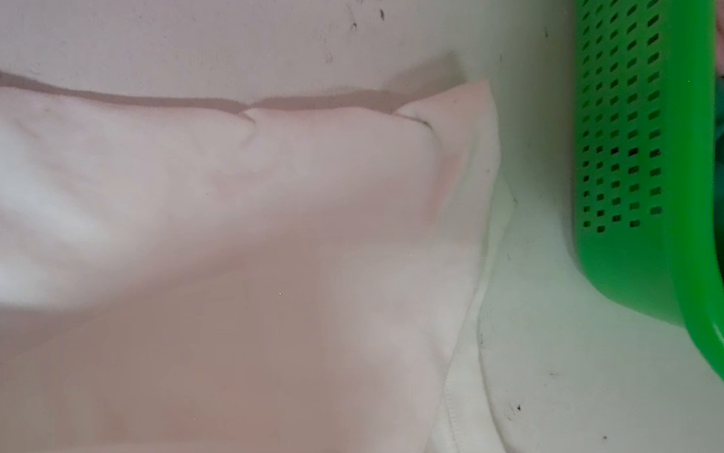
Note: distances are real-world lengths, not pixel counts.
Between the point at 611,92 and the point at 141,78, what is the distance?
0.221m

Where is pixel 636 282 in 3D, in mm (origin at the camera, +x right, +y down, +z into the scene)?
(121, 24, 209)

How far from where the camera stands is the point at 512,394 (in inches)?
9.64

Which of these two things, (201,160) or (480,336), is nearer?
(201,160)

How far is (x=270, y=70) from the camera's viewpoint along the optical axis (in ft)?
0.734

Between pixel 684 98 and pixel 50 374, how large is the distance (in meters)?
0.268

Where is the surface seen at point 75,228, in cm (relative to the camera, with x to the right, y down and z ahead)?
(-13.2, 0.1, 19.0)

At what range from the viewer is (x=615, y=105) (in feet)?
0.720

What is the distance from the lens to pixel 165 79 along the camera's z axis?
0.209m

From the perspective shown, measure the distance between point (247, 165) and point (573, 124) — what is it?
186mm

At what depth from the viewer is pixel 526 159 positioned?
0.259 m

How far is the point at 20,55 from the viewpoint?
0.631 feet

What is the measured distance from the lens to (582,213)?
0.244 meters

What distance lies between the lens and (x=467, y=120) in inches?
8.22

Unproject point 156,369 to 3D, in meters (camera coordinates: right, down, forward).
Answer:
(-0.097, 0.063, 0.195)

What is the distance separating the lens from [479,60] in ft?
0.841

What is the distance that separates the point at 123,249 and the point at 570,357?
24.1cm

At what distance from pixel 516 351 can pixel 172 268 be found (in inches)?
7.27

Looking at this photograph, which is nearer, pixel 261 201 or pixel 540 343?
pixel 261 201

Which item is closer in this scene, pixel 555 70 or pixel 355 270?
pixel 355 270

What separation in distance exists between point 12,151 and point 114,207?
49mm
